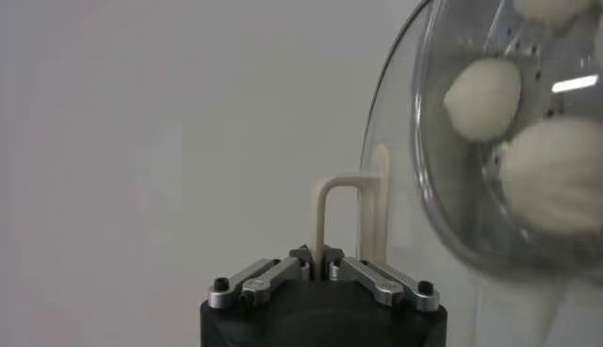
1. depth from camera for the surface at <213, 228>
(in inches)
About 21.1 in.
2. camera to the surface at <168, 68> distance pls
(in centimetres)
About 51.4 cm.
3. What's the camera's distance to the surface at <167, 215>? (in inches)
About 21.0 in.
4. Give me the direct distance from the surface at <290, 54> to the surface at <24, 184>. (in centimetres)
About 50.8 cm.
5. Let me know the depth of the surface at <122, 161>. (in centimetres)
About 52.8 cm.
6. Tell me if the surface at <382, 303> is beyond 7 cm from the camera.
Yes.
